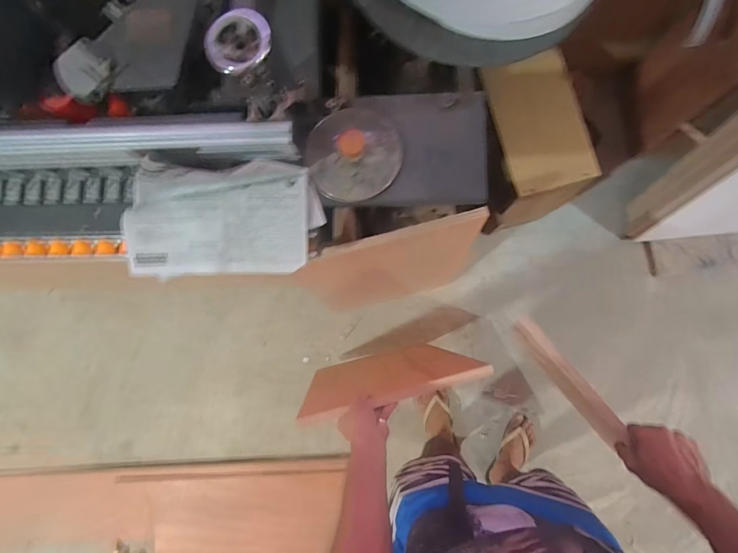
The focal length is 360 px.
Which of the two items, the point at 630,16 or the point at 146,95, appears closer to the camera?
the point at 146,95

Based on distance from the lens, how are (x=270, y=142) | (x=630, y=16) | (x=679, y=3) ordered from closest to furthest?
(x=270, y=142), (x=679, y=3), (x=630, y=16)

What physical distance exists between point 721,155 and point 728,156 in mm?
27

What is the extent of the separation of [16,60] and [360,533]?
0.899 metres

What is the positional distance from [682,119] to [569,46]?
471mm

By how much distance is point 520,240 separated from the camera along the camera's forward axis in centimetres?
133.5

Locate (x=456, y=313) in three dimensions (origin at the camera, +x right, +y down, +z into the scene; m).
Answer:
(0.328, 0.140, 1.352)

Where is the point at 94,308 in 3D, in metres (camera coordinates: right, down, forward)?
(-1.128, 0.134, 1.512)

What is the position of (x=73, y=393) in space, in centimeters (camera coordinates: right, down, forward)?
(-116.1, 46.3, 143.3)

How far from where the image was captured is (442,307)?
4.424 feet

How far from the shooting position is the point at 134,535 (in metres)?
1.367

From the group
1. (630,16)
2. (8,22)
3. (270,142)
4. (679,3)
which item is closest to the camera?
(270,142)

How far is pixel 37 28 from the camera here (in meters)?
0.640

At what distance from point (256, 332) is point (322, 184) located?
89.1 cm

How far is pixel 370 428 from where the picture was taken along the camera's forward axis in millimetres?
586

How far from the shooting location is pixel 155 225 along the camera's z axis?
2.123 feet

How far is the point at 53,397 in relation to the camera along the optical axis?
56.85 inches

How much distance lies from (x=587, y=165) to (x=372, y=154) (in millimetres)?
673

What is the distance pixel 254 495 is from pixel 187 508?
9.32 inches

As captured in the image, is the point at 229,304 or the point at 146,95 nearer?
the point at 146,95

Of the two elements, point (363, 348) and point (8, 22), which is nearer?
point (8, 22)

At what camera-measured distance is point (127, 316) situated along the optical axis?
4.917 feet

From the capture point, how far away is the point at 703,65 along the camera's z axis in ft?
3.338
